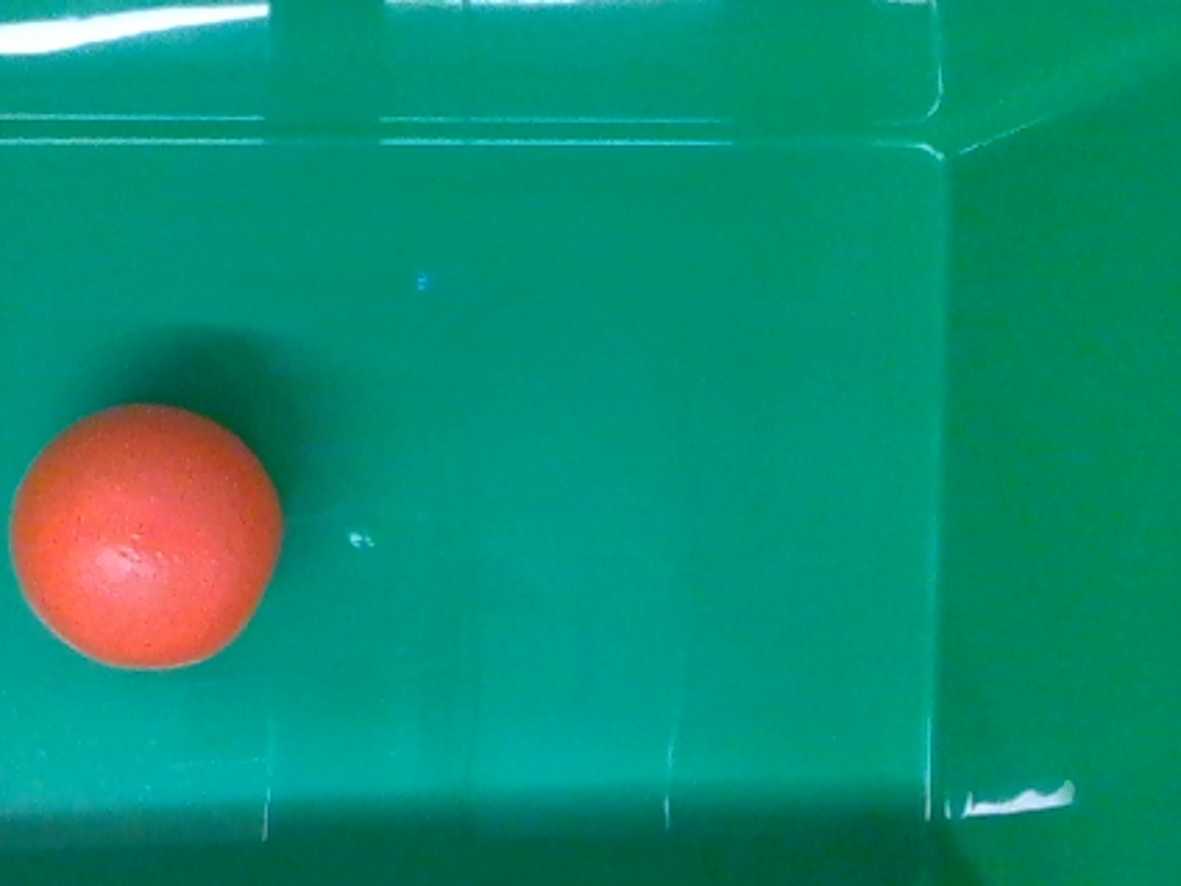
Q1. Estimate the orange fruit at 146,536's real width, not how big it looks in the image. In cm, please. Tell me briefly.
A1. About 7.0 cm, judging by the image.

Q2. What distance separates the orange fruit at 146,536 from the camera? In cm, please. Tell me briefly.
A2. That's 43.8 cm.

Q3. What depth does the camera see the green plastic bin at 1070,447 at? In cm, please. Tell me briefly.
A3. It's about 44.4 cm away.

